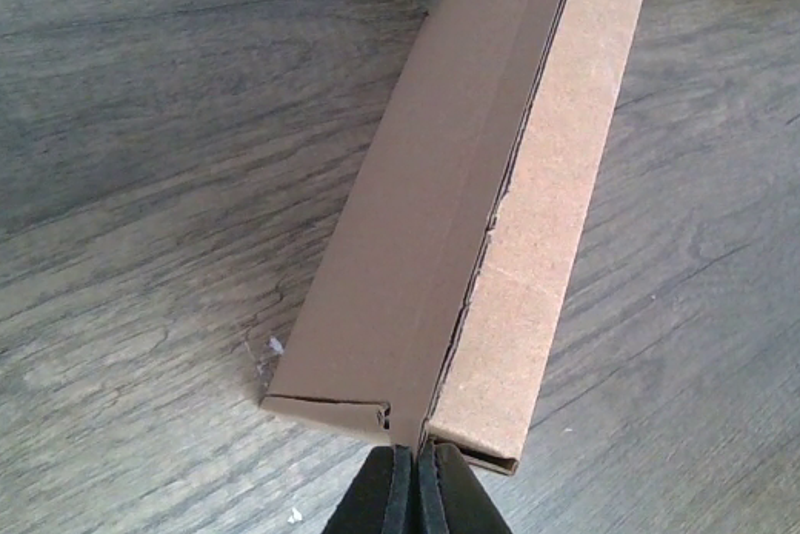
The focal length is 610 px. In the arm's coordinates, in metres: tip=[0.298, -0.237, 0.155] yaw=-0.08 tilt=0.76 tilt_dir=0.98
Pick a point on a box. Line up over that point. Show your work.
Box: at (426, 323)
Spot straight below the gripper: (249, 429)
Offset right in the image: about 0.013 m
Offset up in the image: about 0.027 m
Image right, in the arm's axes = (cos(yaw), sin(yaw)) = (cos(-0.08), sin(-0.08)) = (0.997, -0.080)
Image up, in the arm's axes = (-sin(yaw), cos(yaw)) = (0.080, 0.997)
Move = offset right * image right + offset up * image up = 0.013 * (0.997, -0.080) + 0.027 * (0.080, 0.997) = (0.015, 0.026) m
New position = tip + move = (0.298, -0.237) + (0.015, 0.026) = (0.313, -0.211) m
Length of the move = sqrt(0.015^2 + 0.026^2) = 0.030 m
Lined up before moving (within 0.02 m)? 0.030 >= 0.02, so no
